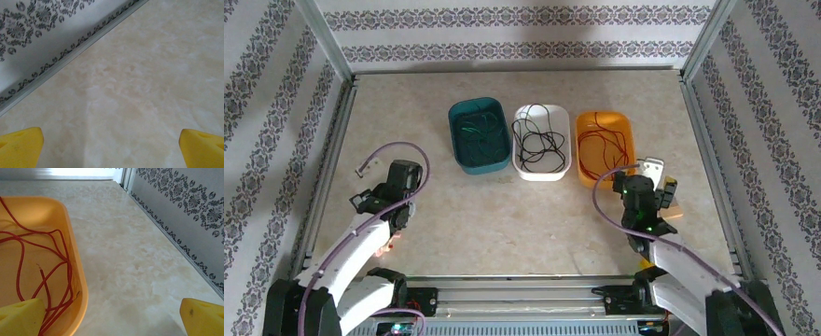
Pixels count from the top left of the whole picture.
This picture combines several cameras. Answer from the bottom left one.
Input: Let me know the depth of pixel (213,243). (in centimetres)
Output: 29.9 centimetres.
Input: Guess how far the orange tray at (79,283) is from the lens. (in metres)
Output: 0.153 metres.
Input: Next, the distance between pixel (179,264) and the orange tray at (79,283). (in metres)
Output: 0.210 metres.
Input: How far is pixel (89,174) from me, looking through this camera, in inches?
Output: 19.2 inches.
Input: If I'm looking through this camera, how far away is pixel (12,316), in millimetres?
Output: 67 millimetres.
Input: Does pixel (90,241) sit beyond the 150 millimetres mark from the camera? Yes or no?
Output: Yes.
